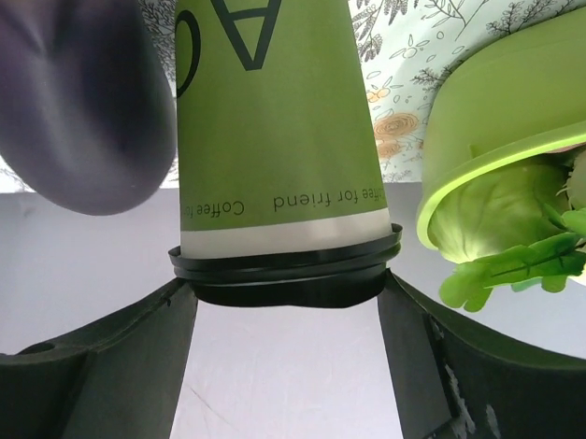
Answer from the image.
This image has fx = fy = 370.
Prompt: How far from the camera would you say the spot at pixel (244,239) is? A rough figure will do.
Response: approx. 11 centimetres

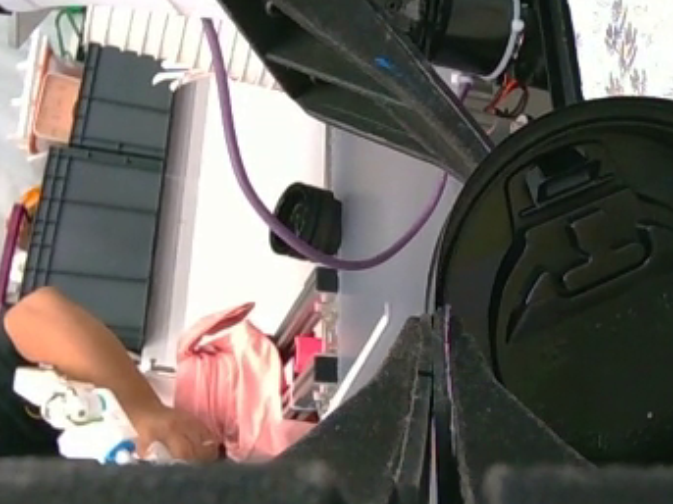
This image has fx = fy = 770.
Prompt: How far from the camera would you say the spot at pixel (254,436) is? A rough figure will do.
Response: approx. 107 centimetres

